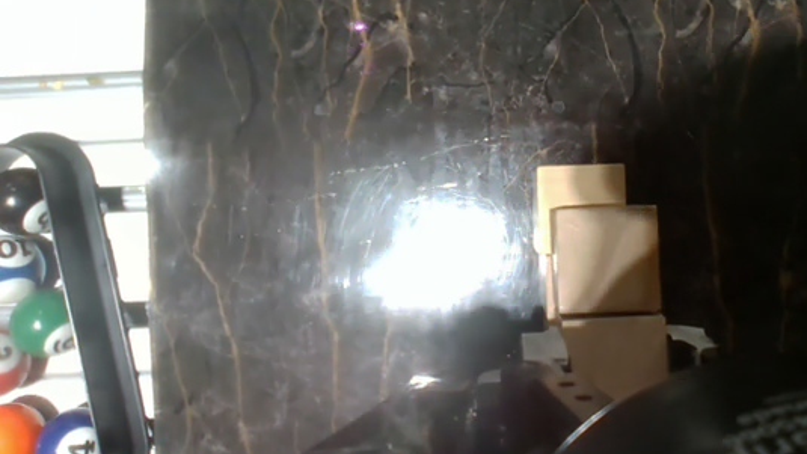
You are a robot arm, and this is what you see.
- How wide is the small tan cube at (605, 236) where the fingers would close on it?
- 1.2 inches
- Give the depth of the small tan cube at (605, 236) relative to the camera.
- 7.7 inches
